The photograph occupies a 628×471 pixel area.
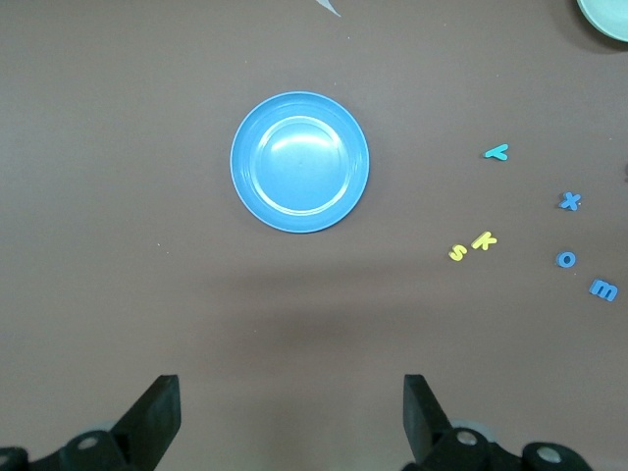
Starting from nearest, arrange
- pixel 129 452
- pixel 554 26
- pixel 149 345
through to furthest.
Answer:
1. pixel 129 452
2. pixel 554 26
3. pixel 149 345

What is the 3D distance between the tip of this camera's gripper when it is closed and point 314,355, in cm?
46.1

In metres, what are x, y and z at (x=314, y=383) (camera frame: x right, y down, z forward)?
(-0.004, 0.233, 0.616)

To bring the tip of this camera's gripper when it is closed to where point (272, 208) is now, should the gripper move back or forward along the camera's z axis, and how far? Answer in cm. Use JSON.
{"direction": "forward", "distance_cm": 40.0}

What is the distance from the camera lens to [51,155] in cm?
56.8

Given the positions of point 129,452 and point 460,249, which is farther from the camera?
point 460,249

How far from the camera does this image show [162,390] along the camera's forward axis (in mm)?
135

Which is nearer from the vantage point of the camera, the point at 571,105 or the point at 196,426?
the point at 571,105

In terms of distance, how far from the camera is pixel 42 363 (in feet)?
2.04

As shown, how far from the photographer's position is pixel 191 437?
0.64 m

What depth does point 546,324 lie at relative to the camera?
593 mm

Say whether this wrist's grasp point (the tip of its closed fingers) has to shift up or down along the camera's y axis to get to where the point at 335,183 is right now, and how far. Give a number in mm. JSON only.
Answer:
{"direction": "up", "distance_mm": 146}

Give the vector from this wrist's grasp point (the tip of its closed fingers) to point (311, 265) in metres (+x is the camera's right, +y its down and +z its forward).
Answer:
(0.002, -0.023, 0.422)

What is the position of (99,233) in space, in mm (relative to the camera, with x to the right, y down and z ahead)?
(-337, -11, 585)

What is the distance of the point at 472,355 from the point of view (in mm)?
603

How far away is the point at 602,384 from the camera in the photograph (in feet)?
1.99

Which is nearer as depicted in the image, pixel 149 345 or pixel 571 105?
pixel 571 105

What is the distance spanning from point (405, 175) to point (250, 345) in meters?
0.36

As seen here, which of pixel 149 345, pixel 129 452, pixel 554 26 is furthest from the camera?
pixel 149 345

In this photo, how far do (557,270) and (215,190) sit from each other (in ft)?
1.76

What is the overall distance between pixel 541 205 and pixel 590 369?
0.920 feet

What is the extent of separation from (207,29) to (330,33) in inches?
6.88

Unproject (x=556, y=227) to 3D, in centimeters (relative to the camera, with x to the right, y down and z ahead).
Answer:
(36.2, -1.9, 56.9)

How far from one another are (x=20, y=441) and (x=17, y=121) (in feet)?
1.73

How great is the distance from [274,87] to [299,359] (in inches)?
16.45

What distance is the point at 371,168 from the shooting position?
562 millimetres

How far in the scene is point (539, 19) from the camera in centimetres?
52.6
